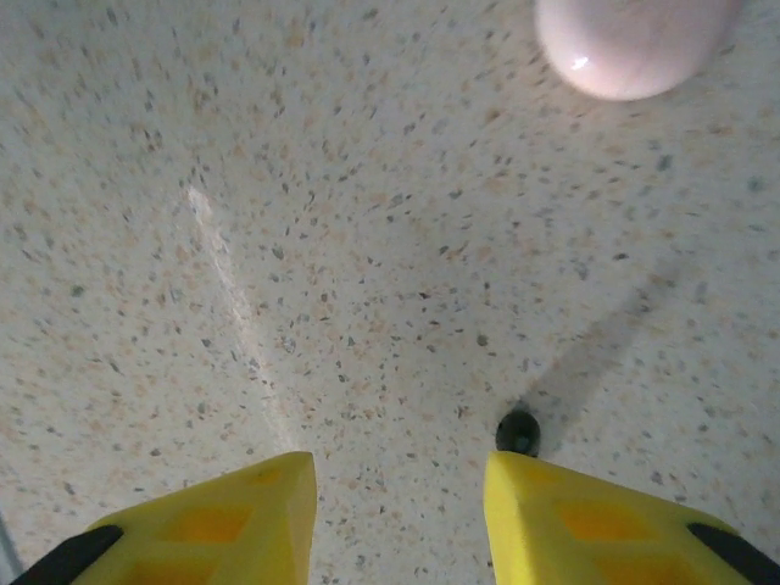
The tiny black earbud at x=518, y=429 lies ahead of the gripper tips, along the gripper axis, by 4.5 cm.
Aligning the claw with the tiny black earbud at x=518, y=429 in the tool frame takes 3.7 cm right and 2.8 cm down.
